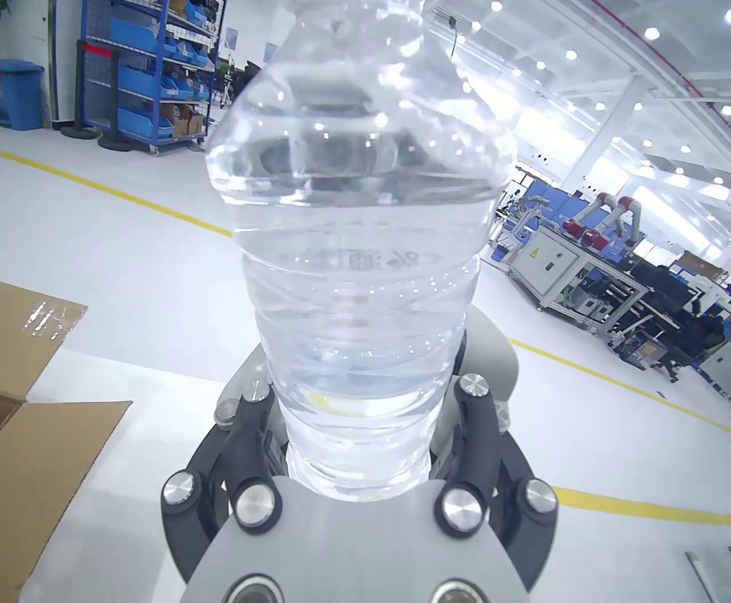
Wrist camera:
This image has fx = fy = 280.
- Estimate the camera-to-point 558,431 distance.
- 5.8 feet
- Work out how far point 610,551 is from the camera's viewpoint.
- 4.0 feet
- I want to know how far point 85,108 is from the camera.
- 7.9 feet
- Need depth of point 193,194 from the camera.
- 7.9 feet
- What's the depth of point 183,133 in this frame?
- 10.1 feet
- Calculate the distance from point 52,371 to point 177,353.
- 2.8 feet
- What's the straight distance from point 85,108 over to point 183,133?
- 3.0 feet
